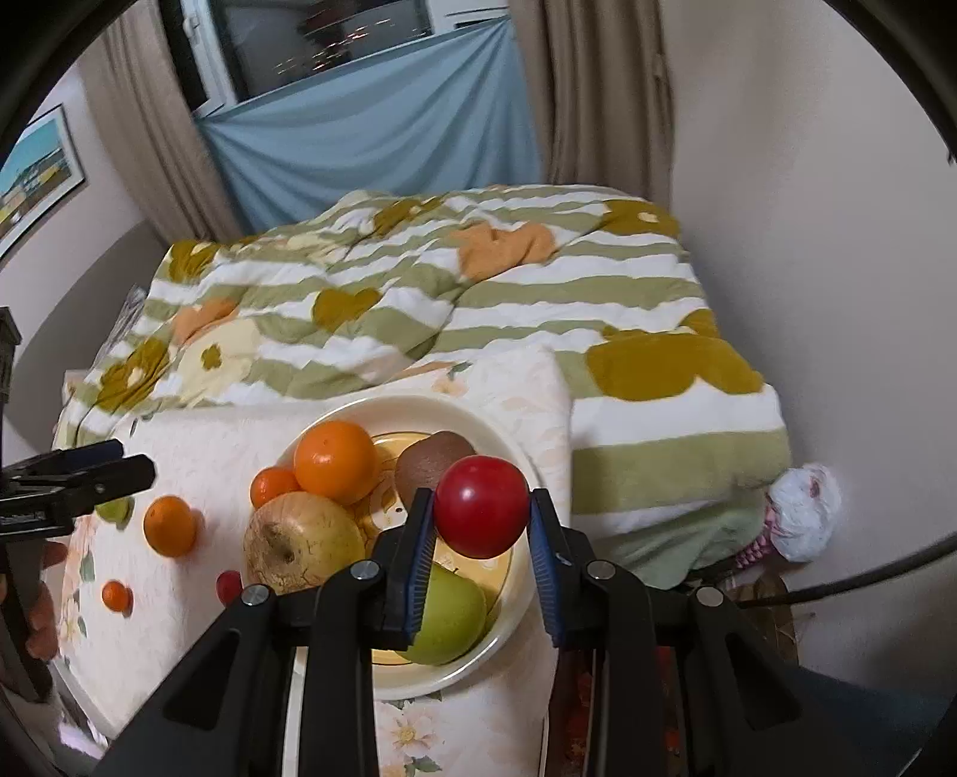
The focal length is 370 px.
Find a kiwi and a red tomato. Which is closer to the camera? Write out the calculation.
Kiwi: pixel (423, 462), depth: about 20.5 cm
Red tomato: pixel (479, 508), depth: about 10.7 cm
Comparison: 10.7 < 20.5
Answer: red tomato
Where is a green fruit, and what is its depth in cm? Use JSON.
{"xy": [453, 621], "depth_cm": 14.6}
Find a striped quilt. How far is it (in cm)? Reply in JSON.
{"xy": [374, 290], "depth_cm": 74.4}
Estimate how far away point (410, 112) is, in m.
0.99
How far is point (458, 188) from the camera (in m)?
1.25
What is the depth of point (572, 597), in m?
0.07
